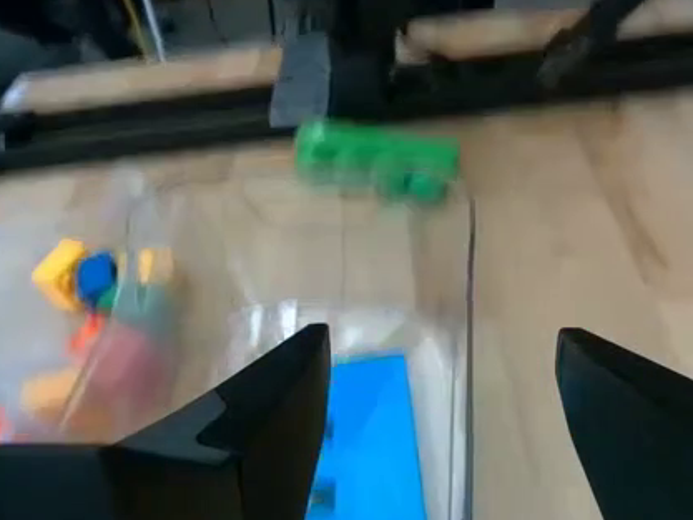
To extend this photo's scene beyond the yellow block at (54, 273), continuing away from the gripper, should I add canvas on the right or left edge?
Left
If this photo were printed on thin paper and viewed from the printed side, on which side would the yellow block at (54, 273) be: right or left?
Left
